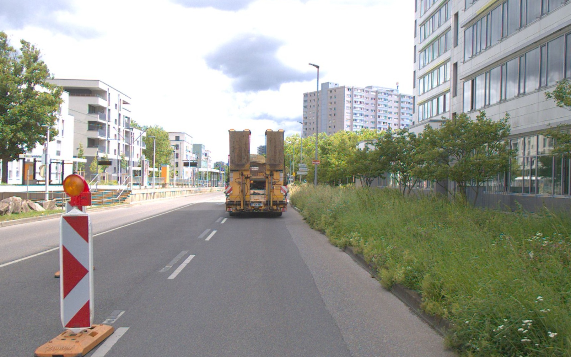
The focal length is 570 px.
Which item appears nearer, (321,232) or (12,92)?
(321,232)

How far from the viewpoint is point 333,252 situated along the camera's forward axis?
1243 centimetres

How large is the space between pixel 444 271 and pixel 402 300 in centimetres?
155

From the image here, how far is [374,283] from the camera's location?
865cm

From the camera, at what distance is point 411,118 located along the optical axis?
257 feet

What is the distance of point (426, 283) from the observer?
6683 millimetres

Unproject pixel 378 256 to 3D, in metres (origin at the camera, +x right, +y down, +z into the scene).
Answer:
(1.47, 1.17, 9.02)

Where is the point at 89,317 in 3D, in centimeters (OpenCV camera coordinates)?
(-185, 125, 541)

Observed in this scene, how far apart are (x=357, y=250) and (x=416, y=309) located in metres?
4.33

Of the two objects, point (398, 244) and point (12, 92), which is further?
point (12, 92)

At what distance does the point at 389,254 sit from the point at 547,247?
2.94 metres

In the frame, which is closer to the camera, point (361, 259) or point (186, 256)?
point (361, 259)

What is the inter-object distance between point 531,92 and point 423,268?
78.0ft

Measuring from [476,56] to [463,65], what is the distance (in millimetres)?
2029

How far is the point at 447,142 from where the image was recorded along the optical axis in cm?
2049

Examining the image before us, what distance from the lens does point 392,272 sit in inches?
327

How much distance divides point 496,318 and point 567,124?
8.02m

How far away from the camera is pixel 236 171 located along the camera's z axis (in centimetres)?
2311

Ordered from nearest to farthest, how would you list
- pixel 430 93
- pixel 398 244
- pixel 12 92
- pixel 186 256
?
pixel 398 244, pixel 186 256, pixel 12 92, pixel 430 93

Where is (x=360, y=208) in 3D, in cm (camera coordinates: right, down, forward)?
(208, 80, 1585)

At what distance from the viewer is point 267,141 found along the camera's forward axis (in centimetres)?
2344

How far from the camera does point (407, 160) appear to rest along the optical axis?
27159mm

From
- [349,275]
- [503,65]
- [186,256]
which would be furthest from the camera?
[503,65]
